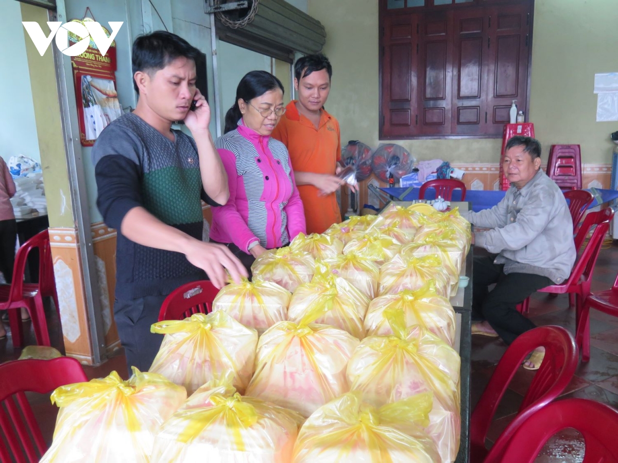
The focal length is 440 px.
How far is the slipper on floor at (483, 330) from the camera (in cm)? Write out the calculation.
Edges: (471, 331), (498, 335)
True size ~ 18.9 cm
Size in pixels = sqrt((498 - 471)**2 + (335 - 331)**2) = 27 px
Depth = focal length * true size / size in pixels = 440 * 18.9 / 27 = 308.0 cm
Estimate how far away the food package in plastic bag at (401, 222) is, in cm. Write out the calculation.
Edges: (379, 214), (421, 225)
True size ~ 19.1 cm
Size in pixels = sqrt((421 - 379)**2 + (225 - 214)**2) = 43 px
Depth = focal length * true size / size in pixels = 440 * 19.1 / 43 = 195.4 cm
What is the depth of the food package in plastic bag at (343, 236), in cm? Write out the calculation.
Edges: (323, 234), (362, 232)
True size ~ 15.0 cm
Size in pixels = sqrt((362 - 323)**2 + (234 - 232)**2) = 39 px
Depth = focal length * true size / size in pixels = 440 * 15.0 / 39 = 169.2 cm
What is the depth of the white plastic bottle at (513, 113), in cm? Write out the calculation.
Edges: (513, 100), (513, 123)
True size ~ 29.3 cm
Size in pixels = 123 - 100 = 23 px
Depth = focal length * true size / size in pixels = 440 * 29.3 / 23 = 560.5 cm
